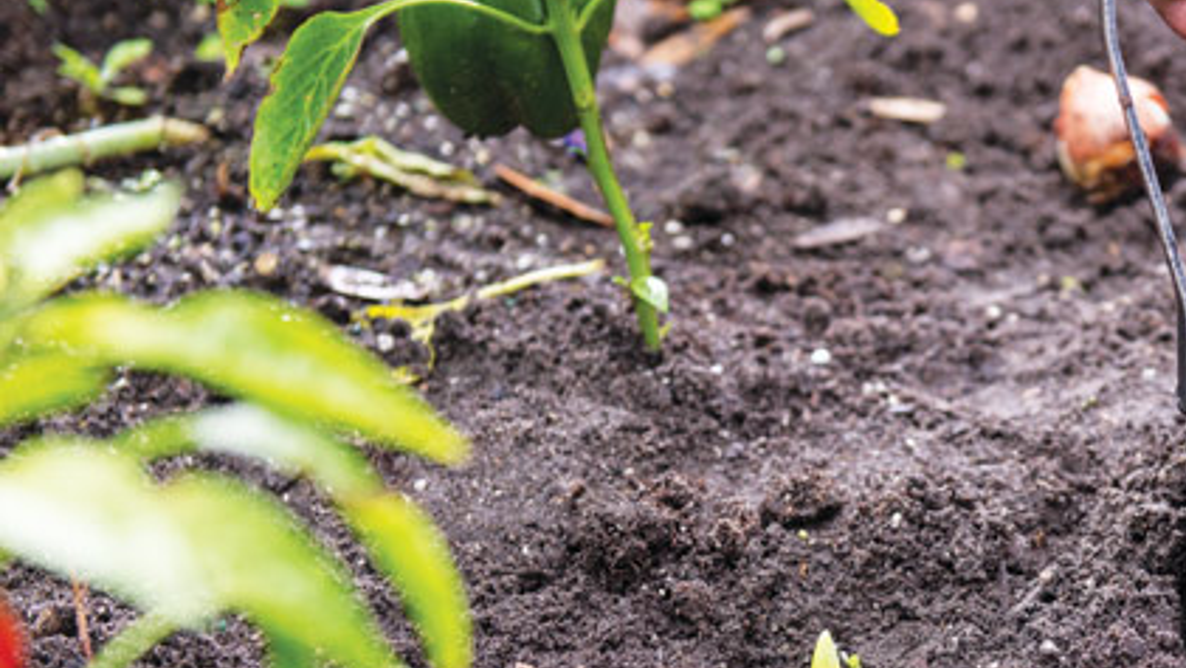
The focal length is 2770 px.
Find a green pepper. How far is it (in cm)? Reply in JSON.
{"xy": [483, 43], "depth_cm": 96.4}
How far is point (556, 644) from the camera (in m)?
0.874
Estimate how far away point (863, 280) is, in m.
1.099
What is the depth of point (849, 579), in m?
0.907
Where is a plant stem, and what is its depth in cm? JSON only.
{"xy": [604, 156], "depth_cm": 95.8}
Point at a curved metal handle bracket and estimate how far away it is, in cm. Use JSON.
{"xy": [1153, 190], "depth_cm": 80.4}
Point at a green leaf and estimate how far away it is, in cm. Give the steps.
Position in the image: (252, 359)
Edges: (32, 314), (466, 443)
Size in the image = √((466 − 32)² + (443 − 314)²) = 453 px
True size ≈ 9.6 cm
Distance = focal length × true size ÷ size in the image = 2770 × 9.6 ÷ 453 = 58.7 cm
